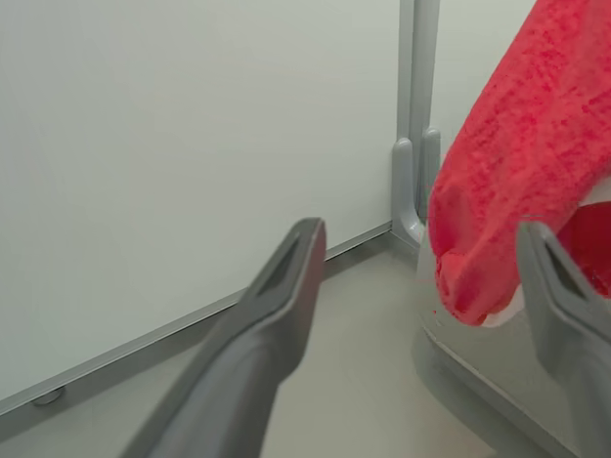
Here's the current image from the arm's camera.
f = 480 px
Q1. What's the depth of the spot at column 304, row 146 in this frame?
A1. 27.0 inches

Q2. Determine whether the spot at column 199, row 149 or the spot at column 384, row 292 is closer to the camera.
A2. the spot at column 199, row 149

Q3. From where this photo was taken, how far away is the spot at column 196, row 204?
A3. 25.1 inches

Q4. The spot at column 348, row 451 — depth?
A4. 23.3 inches

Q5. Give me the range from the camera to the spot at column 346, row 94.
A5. 26.9 inches

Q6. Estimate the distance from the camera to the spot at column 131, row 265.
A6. 24.8 inches

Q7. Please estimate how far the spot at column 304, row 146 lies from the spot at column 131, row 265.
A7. 10.5 inches

